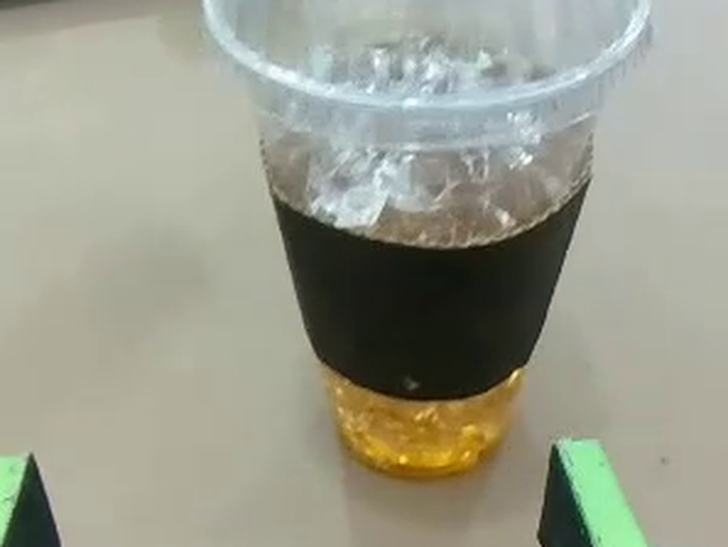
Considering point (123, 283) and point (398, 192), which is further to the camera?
point (123, 283)

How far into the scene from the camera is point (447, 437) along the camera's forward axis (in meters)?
0.241

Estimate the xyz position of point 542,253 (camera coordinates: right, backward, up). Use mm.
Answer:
(39, -189, 4)

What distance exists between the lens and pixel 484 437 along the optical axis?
24.9 centimetres

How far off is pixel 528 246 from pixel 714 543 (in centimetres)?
12.2

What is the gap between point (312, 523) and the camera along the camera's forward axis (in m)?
0.250

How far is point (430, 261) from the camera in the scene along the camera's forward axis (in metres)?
0.178

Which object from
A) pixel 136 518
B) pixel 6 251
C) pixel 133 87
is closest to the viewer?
pixel 136 518

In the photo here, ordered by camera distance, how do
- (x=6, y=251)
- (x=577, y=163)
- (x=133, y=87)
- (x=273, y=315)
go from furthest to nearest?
(x=133, y=87) → (x=6, y=251) → (x=273, y=315) → (x=577, y=163)

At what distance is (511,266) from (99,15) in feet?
1.196

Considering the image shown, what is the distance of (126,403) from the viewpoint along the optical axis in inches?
11.06

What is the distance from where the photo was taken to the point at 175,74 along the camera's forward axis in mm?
421

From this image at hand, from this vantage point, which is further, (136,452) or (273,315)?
(273,315)

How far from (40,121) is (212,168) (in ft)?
0.322

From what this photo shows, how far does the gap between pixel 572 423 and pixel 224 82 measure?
23.8cm

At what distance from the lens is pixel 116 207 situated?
351mm

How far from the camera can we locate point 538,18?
14.6cm

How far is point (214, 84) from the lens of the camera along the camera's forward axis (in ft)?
1.357

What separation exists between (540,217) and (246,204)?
191 millimetres

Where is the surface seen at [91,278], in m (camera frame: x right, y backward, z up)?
(-0.102, -0.322, -0.003)

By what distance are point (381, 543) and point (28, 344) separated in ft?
0.472

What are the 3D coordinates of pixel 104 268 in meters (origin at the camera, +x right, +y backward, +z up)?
(-0.098, -0.326, 0.001)
